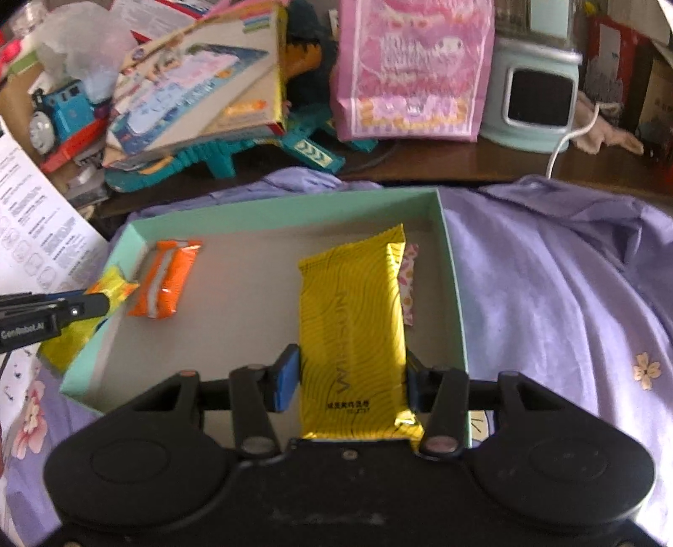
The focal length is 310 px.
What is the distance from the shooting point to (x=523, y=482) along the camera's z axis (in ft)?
0.133

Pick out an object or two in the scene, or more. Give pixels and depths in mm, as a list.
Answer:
- pink pack [409,290]: 279 mm
- yellow bar [353,328]: 136 mm
- purple floral cloth [547,273]: 274 mm

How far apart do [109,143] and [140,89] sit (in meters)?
0.102

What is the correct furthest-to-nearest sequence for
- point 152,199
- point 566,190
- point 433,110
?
point 152,199 > point 433,110 > point 566,190

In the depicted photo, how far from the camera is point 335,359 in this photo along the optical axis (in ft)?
0.439

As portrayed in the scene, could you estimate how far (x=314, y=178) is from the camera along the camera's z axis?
1.263ft

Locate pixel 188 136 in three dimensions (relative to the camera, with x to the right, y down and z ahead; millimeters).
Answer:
(-223, -200, 363)

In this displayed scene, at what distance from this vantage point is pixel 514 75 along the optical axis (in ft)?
1.040

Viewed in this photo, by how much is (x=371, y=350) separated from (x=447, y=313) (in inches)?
5.29

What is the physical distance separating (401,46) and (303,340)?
335 millimetres

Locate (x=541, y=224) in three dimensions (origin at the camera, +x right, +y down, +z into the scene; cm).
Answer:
(23.4, -6.7, 32.3)

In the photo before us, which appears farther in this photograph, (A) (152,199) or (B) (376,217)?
(A) (152,199)

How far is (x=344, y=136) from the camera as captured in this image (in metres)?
0.397

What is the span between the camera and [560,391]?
0.694 feet

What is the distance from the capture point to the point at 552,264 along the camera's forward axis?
0.283 meters

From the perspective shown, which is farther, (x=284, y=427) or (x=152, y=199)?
(x=152, y=199)

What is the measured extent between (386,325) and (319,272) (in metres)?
0.048

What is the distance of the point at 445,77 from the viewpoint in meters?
0.328
